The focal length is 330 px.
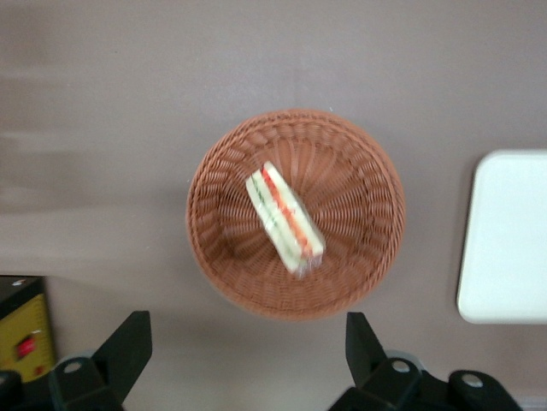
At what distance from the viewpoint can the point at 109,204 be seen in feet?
1.636

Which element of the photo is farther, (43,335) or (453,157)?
(43,335)

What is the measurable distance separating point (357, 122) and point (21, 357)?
588 mm

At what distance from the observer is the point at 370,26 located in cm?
43.7

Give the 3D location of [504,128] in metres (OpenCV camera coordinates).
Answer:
(0.323, -0.116, 0.465)

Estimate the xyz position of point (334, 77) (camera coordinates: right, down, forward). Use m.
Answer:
(0.080, -0.181, 0.453)

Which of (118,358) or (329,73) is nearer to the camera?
(118,358)

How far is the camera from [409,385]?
95 mm

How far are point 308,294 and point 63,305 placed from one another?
1.309ft

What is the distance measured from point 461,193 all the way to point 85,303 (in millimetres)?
614

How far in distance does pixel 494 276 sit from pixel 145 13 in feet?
2.084

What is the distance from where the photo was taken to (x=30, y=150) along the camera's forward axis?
0.481 meters

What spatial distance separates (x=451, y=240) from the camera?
50.6cm

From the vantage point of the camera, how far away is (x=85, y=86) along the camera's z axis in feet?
1.506

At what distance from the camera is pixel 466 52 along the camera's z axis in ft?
1.455

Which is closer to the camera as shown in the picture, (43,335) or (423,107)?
(423,107)

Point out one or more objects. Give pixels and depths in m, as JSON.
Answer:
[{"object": "sandwich", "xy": [284, 219], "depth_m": 0.403}]

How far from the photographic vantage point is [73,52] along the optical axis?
44.9 centimetres
